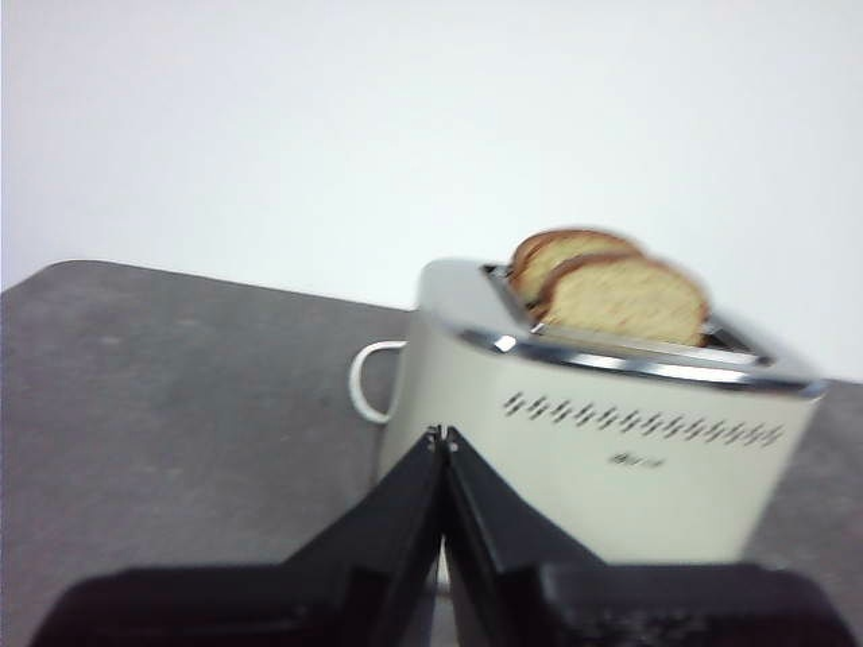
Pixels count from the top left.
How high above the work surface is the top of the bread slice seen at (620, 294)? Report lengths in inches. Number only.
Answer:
8.8
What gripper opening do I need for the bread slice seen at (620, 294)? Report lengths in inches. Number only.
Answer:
1.8
